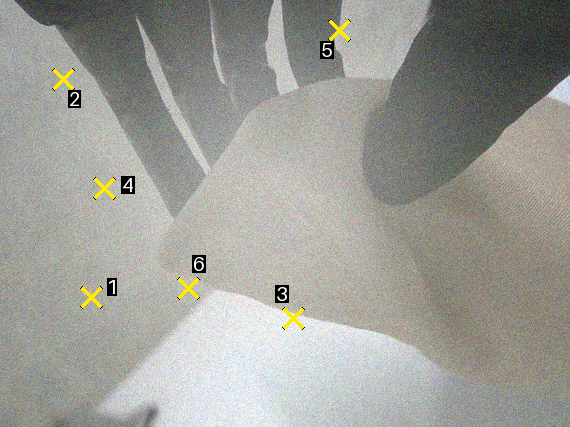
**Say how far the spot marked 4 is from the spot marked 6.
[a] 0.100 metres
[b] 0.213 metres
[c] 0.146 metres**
b

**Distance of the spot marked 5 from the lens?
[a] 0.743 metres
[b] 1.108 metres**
a

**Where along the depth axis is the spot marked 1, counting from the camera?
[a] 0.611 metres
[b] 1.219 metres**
a

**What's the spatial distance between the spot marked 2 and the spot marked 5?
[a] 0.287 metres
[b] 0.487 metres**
b

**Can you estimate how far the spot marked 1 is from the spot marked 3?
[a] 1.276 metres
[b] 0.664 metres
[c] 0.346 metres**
c

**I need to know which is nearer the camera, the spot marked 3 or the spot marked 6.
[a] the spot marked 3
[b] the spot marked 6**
a

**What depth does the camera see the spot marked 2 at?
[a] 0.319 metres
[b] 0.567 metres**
b

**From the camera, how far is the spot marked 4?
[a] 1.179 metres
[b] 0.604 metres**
b

